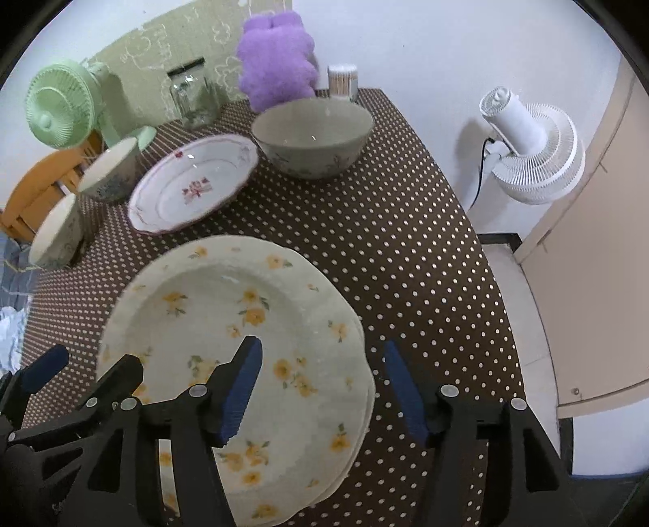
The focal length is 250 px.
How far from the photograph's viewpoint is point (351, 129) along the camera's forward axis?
0.237 m

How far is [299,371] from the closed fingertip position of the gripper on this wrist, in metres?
0.034

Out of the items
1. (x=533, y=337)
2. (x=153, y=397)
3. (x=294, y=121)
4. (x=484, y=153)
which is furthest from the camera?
(x=533, y=337)

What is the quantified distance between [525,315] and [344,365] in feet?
3.908

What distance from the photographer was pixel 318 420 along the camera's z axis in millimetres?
124

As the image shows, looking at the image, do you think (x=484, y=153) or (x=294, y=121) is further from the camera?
(x=484, y=153)

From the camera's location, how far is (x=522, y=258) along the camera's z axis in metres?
0.959

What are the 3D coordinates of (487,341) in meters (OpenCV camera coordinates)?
(0.138, 0.053, 0.171)

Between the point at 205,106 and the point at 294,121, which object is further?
the point at 205,106

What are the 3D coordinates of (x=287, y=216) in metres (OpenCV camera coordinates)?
(-0.034, -0.059, 0.240)

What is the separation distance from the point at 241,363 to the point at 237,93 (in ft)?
1.855

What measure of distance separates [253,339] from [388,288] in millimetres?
125

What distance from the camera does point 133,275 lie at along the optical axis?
0.218 metres

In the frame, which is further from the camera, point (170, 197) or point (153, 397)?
point (170, 197)

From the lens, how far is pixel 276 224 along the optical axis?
236 millimetres

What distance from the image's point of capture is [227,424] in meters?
0.065

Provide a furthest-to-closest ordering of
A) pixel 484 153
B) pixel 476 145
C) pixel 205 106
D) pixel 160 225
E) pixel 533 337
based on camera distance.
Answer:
pixel 533 337 → pixel 476 145 → pixel 484 153 → pixel 205 106 → pixel 160 225

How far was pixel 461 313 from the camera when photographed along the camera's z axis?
0.184m

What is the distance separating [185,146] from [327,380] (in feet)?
1.133

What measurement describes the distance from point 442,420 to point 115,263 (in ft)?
1.115

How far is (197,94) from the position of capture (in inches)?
11.84

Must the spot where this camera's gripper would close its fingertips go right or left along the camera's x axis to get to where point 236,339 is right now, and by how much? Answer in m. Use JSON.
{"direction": "left", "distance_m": 0.063}

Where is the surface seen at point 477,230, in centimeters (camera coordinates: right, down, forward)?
(70.5, -21.0, 97.1)

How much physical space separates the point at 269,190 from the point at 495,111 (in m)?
0.466

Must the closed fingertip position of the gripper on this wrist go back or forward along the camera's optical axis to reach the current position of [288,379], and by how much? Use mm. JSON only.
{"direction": "forward", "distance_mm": 22}

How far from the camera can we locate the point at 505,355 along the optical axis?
16.2 cm

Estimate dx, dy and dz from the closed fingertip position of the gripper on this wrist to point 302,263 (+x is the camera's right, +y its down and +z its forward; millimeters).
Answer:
(-14, -45, 36)
